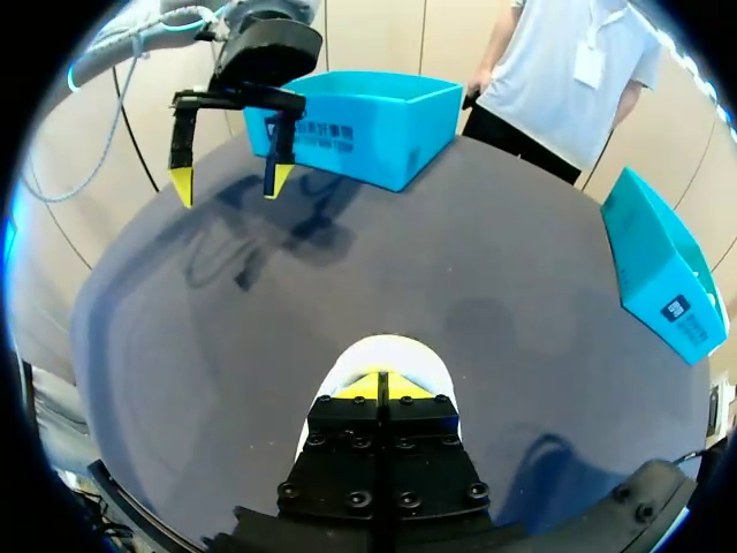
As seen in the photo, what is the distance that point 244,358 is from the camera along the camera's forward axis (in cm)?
20.2

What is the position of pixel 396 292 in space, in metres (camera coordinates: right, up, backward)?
(0.012, -0.009, -0.250)

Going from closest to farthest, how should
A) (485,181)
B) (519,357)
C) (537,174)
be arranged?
1. (519,357)
2. (485,181)
3. (537,174)

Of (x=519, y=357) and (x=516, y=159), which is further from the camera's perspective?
(x=516, y=159)

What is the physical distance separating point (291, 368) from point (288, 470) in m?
0.097

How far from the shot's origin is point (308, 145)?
1.145 feet

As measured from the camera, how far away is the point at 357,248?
0.923 ft

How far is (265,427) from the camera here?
16.8 cm

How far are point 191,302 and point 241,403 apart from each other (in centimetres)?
15.0

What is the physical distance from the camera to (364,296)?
0.246 metres

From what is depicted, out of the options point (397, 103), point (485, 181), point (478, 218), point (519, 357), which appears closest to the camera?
point (519, 357)

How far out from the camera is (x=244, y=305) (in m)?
0.234

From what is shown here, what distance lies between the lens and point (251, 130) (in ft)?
1.235

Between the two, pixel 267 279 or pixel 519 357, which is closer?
pixel 519 357

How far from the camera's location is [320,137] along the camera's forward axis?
1.069ft

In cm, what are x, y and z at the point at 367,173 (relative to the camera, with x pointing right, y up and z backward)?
(-2.5, 16.7, -34.1)

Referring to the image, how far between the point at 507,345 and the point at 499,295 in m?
0.059

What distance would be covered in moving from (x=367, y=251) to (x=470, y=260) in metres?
0.122

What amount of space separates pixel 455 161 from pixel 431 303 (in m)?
0.321

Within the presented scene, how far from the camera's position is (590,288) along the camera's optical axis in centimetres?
26.1

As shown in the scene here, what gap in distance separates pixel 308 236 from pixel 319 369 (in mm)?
166

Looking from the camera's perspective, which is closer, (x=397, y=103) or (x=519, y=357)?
(x=519, y=357)

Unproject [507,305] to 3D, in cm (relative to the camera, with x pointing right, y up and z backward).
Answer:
(13.6, -2.5, -24.4)
